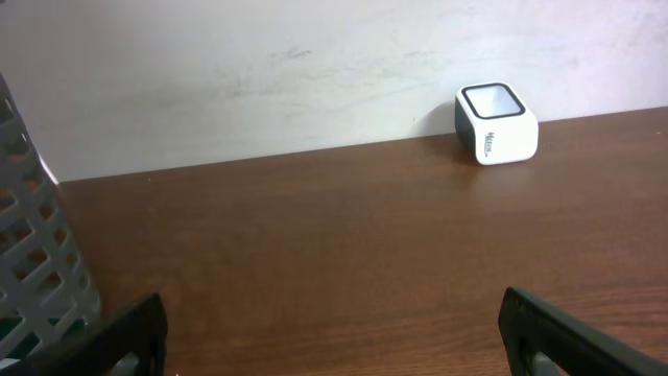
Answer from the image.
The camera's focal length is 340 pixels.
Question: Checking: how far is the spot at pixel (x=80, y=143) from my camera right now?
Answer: From the viewpoint of this photo, the spot at pixel (x=80, y=143) is 63.1 cm away.

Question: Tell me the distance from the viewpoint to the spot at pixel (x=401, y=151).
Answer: Measured from the camera, the spot at pixel (x=401, y=151) is 57.8 cm away.

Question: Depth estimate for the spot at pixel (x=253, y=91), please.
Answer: The camera is separated from the spot at pixel (x=253, y=91) by 58.3 cm.

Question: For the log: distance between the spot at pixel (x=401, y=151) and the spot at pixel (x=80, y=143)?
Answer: A string stretched from the spot at pixel (x=401, y=151) to the spot at pixel (x=80, y=143) would measure 59.4 cm.

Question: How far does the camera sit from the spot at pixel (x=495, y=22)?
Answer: In camera coordinates, the spot at pixel (x=495, y=22) has a depth of 53.0 cm.

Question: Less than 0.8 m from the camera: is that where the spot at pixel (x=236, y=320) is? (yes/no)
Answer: Yes

